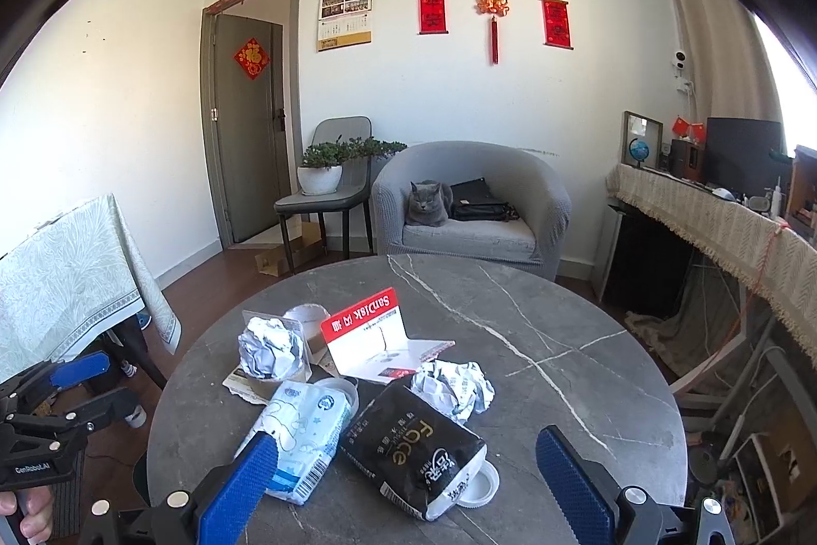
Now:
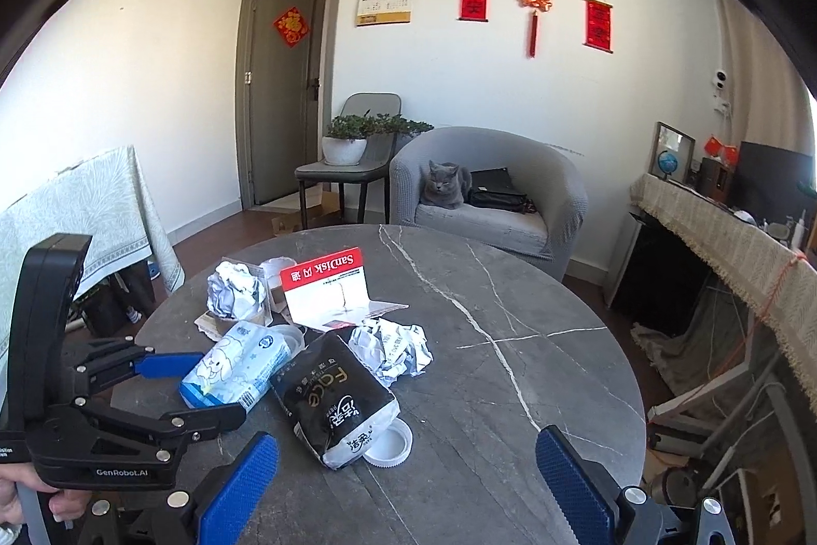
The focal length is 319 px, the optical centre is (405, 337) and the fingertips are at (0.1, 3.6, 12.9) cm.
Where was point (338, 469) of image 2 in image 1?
[435, 520]
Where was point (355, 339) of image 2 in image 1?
[418, 386]
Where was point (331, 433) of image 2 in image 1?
[428, 488]
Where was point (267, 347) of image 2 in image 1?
[330, 408]
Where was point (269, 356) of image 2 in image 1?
[335, 418]
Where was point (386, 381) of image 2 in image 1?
[463, 424]
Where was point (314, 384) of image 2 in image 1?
[399, 443]
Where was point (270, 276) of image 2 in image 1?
[303, 328]
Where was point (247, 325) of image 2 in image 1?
[294, 385]
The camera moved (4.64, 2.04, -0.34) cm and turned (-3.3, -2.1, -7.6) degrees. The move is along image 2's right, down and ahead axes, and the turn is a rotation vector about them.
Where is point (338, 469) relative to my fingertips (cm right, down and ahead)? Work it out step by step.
Match in image 1: (435, 520)
Lens distortion: large, but it mostly cancels out here
Corrected for the turn = (435, 520) rotated by (3.3, 2.1, 7.6) degrees = (423, 500)
Shift in x = 423 - 338 = 85 px
Pixels from centre = 423 - 405 = 18 px
Depth = (focal length · move right - pixels from centre · move ahead) / shift = (319 · 4.64 - 18 · (-0.34)) / 85 = (1480.16 - (-6.12)) / 85 = 1486.28 / 85 = 17.5 cm
Right of the camera ≈ -4.0 cm
Down from the camera ≈ 7.8 cm
From the fingertips = (right, down, depth) - fingertips = (-4.0, 7.8, 17.5) - (0.1, 3.6, 12.9) = (-4.1, 4.2, 4.6) cm
Would the fingertips close on that exact spot? no
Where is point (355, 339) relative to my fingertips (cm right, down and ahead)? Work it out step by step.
Match in image 1: (418, 386)
Lens distortion: small
Corrected for the turn = (418, 386) rotated by (3.3, 2.1, 7.6) degrees = (424, 370)
Shift in x = 424 - 355 = 69 px
Pixels from centre = 424 - 405 = 19 px
Depth = (focal length · move right - pixels from centre · move ahead) / shift = (319 · 4.64 - 19 · (-0.34)) / 69 = (1480.16 - (-6.46)) / 69 = 1486.62 / 69 = 21.5 cm
Right of the camera = (x - centre x) · depth / focal length = (355 - 405) · 21.5 / 319 = -3.4 cm
Down from the camera = (y - centre y) · depth / focal length = (339 - 337) · 21.5 / 319 = 0.1 cm
From the fingertips = (right, down, depth) - fingertips = (-3.4, 0.1, 21.5) - (0.1, 3.6, 12.9) = (-3.5, -3.5, 8.6) cm
Would the fingertips close on that exact spot? no
